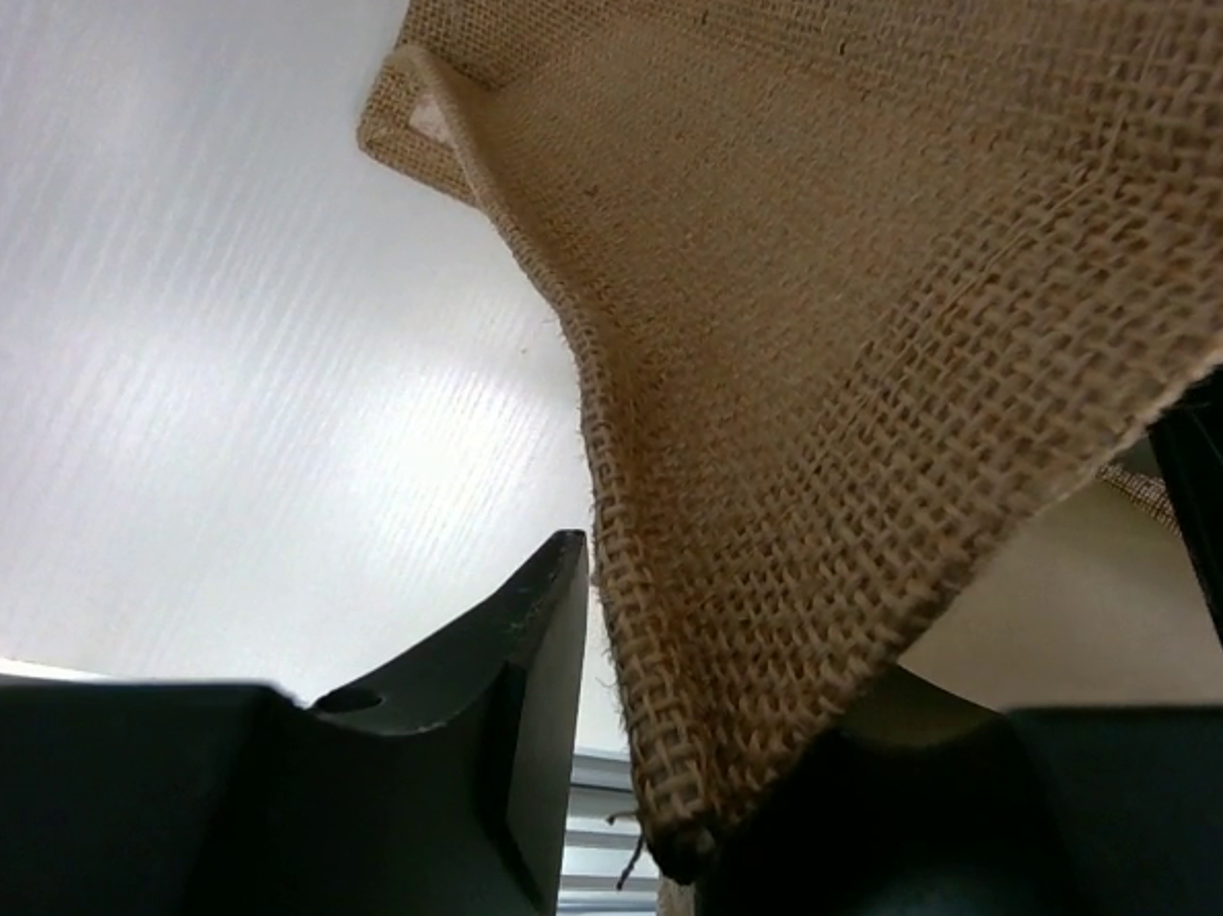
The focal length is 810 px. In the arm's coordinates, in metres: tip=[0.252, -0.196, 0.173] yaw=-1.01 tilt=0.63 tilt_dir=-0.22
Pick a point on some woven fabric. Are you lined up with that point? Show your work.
Woven fabric: at (884, 235)
Where the gripper would land, going straight down: (436, 327)
Offset right in the image ≈ 0.007 m
Offset up in the image ≈ 0.064 m
Image right, in the arm's axes = (cos(yaw), sin(yaw)) = (cos(-1.01), sin(-1.01)) = (0.532, -0.847)
Image up, in the arm's axes = (-sin(yaw), cos(yaw)) = (0.847, 0.532)
Move = offset right * image right + offset up * image up = 0.007 * (0.532, -0.847) + 0.064 * (0.847, 0.532) = (0.058, 0.028) m
Target = tip + move = (0.252, -0.196) + (0.058, 0.028) = (0.310, -0.168) m
Distance to move = sqrt(0.058^2 + 0.028^2) = 0.064 m
Lined up (within 0.02 m)? 0.064 >= 0.02, so no
